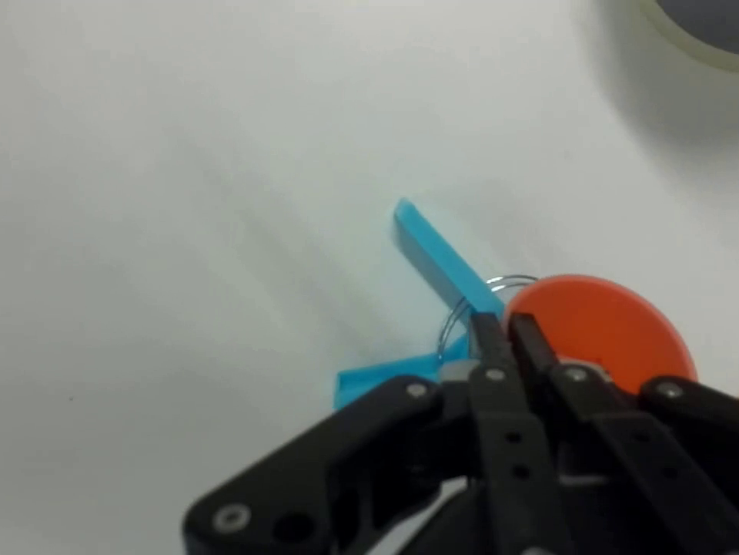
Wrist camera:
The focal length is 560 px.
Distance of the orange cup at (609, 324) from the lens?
Roughly 6.6 in from the viewpoint.
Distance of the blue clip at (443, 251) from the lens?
Roughly 8.4 in from the viewpoint.
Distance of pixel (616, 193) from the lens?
Roughly 8.8 in from the viewpoint.
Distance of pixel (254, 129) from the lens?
Roughly 8.4 in from the viewpoint.
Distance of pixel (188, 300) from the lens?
Roughly 8.8 in from the viewpoint.
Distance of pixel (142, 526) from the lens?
Roughly 9.6 in from the viewpoint.
